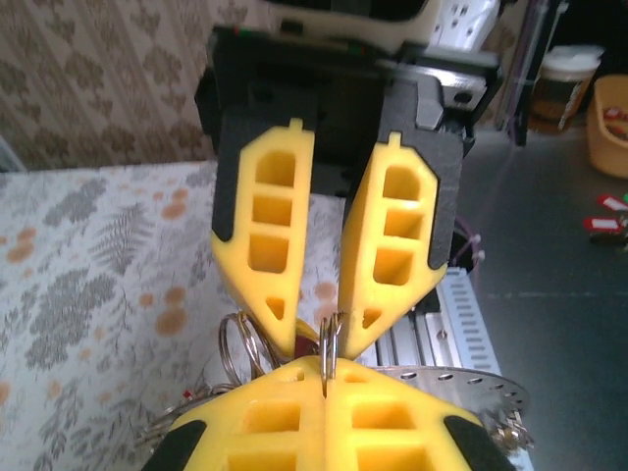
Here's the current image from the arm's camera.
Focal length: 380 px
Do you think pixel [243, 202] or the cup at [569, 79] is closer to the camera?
I'd say pixel [243, 202].
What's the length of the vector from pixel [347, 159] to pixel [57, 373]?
Best guess: 18.7 inches.
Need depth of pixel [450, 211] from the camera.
Roughly 4.4 inches.
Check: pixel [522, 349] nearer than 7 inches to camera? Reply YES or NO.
NO.
